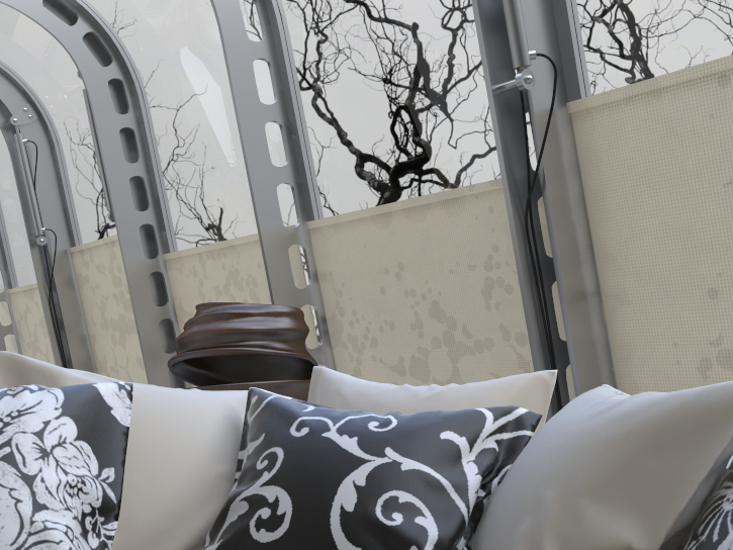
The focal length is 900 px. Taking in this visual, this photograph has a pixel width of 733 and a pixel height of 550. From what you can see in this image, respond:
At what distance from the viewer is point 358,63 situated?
3.94 metres

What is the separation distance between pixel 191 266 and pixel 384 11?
213cm

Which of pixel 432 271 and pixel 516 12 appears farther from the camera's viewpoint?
pixel 432 271

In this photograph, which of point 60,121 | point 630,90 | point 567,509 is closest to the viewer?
point 567,509

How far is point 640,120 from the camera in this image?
2.85 m

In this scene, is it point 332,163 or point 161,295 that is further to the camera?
point 161,295

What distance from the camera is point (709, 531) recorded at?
111 centimetres

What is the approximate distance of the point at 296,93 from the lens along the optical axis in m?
4.32

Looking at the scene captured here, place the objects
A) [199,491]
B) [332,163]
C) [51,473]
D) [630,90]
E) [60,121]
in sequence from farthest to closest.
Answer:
1. [60,121]
2. [332,163]
3. [630,90]
4. [199,491]
5. [51,473]

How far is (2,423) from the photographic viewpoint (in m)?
1.36

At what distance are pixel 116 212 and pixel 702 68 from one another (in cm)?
369

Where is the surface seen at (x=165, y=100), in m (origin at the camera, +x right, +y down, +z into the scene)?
(-1.18, -1.02, 5.30)

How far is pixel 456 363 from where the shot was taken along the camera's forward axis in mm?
3688

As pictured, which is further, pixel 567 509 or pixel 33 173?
pixel 33 173

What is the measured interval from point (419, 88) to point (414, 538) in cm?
258

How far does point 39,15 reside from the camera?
5.20m

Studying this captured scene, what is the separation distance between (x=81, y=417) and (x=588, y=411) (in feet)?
2.71

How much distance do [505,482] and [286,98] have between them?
318 cm

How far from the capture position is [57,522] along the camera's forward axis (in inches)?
51.2

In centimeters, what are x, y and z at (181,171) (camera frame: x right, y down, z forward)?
(-109, -61, 530)

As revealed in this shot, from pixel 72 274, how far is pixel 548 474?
590 centimetres

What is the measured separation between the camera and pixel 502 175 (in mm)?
3010

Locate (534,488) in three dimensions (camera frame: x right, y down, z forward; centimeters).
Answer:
(25, 32, 132)
